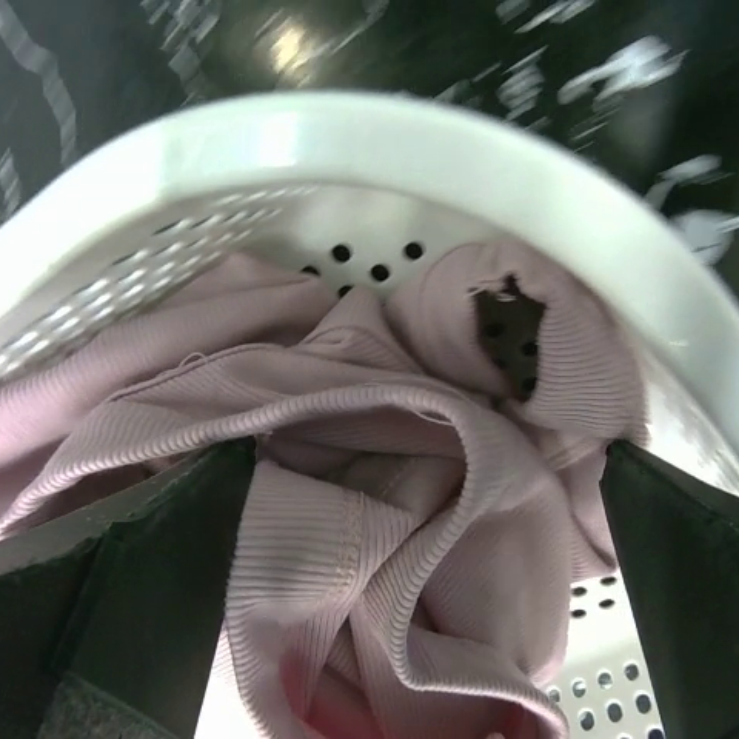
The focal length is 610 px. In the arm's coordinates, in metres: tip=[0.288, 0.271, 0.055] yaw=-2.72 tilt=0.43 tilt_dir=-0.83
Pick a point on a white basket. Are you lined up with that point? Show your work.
White basket: at (297, 200)
Where the gripper would land: (425, 454)
Error right in the image ≈ -0.037 m
Error up in the image ≈ 0.055 m
Image right, in the arm's axes = (cos(yaw), sin(yaw)) = (cos(-2.72), sin(-2.72)) = (-0.912, -0.409)
Image up, in the arm's axes = (-sin(yaw), cos(yaw)) = (0.409, -0.912)
Move = error right × image right + error up × image up = -0.037 × (-0.912, -0.409) + 0.055 × (0.409, -0.912) = (0.056, -0.035) m
New position = tip + move = (0.288, 0.271) + (0.056, -0.035) = (0.344, 0.236) m
Length of the move = √(0.056² + (-0.035)²) = 0.066 m
Lined up (within 0.02 m)? 0.066 ≥ 0.02, so no
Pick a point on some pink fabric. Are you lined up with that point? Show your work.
Pink fabric: at (421, 530)
Where the gripper would land: (425, 454)
Error right in the image ≈ 0.001 m
Error up in the image ≈ -0.010 m
Image right, in the arm's axes = (cos(yaw), sin(yaw)) = (cos(-2.72), sin(-2.72)) = (-0.912, -0.409)
Image up, in the arm's axes = (-sin(yaw), cos(yaw)) = (0.409, -0.912)
Move = error right × image right + error up × image up = 0.001 × (-0.912, -0.409) + (-0.010) × (0.409, -0.912) = (-0.005, 0.009) m
New position = tip + move = (0.288, 0.271) + (-0.005, 0.009) = (0.283, 0.280) m
Length of the move = √((-0.005)² + 0.009²) = 0.010 m
Lined up (within 0.02 m)? 0.010 < 0.02, so yes
